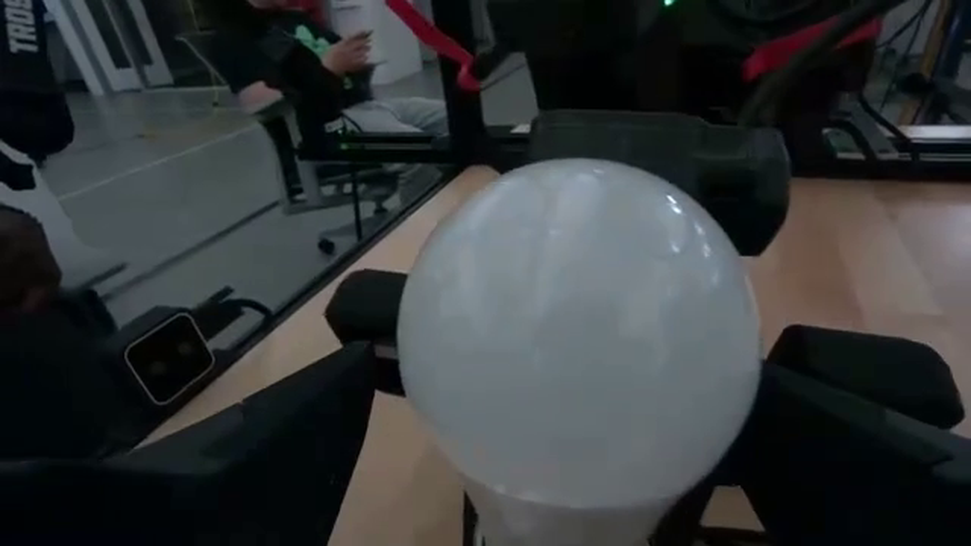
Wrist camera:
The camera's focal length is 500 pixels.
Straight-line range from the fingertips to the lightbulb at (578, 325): 4.4 centimetres.
